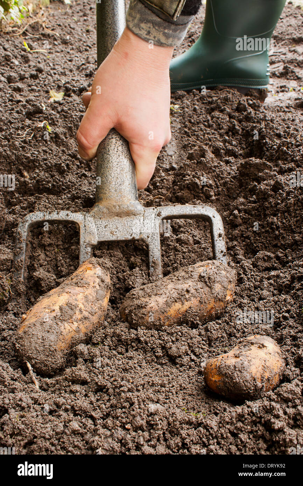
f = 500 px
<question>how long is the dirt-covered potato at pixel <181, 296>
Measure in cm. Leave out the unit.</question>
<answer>10.5</answer>
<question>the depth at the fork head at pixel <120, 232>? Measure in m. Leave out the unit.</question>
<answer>0.496</answer>
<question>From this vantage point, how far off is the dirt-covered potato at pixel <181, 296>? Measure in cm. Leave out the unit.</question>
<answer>43.3</answer>
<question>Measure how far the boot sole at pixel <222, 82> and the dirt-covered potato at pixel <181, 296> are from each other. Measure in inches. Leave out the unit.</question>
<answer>16.5</answer>
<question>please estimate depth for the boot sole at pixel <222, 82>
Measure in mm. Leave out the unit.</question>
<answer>734</answer>
